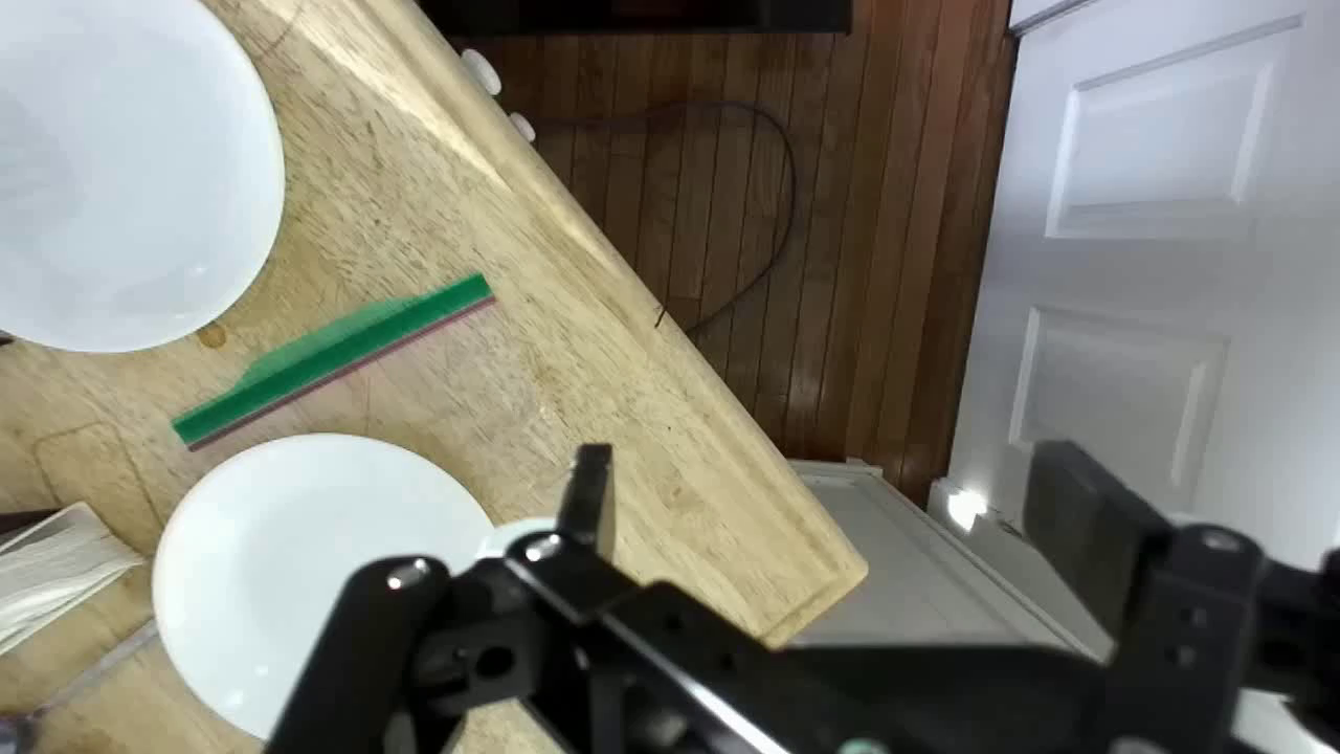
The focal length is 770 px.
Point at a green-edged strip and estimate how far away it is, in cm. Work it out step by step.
Position in the image: (336, 362)
Opposite edges: (174, 430), (484, 275)
Size in pixels = sqrt((484 - 174)^2 + (430 - 275)^2) = 347 px
Actual size ≈ 17.1 cm
Depth = focal length * actual size / size in pixels = 770 * 17.1 / 347 = 37.9 cm
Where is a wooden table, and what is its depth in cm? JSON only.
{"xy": [670, 419], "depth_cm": 40.6}
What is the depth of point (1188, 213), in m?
0.988
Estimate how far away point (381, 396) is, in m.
0.389
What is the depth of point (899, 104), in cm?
137.3
